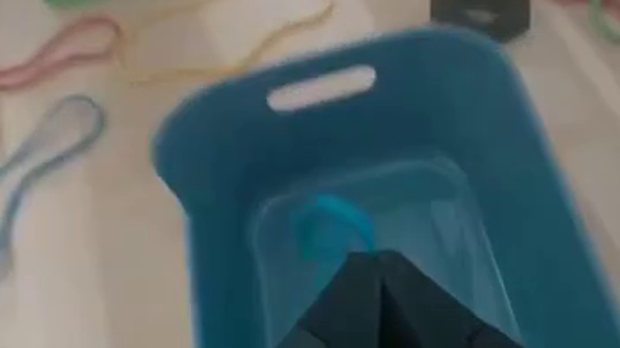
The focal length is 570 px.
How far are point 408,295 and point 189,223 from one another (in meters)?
0.164

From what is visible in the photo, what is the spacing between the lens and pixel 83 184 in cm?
32.7

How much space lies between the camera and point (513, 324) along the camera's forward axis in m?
0.239

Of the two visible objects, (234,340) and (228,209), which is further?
(228,209)

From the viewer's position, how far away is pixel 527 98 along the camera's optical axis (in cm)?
20.2

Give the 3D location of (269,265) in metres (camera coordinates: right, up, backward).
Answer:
(-0.019, -0.044, -0.275)

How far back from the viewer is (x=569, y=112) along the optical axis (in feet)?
0.940

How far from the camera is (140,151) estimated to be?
12.99 inches

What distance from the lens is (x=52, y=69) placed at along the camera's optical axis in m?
0.375

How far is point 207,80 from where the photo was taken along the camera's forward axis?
0.344 meters

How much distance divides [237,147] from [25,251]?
146 mm

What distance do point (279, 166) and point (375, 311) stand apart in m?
0.202

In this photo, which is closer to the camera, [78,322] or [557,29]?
[78,322]

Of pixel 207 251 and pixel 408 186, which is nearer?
pixel 207 251

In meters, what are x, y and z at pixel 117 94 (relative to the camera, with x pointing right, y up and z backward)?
(-0.118, 0.048, -0.354)

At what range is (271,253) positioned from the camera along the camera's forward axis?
0.911 feet

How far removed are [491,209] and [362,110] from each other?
0.241 ft

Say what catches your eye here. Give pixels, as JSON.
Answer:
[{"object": "thin blue rubber band", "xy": [327, 225]}]
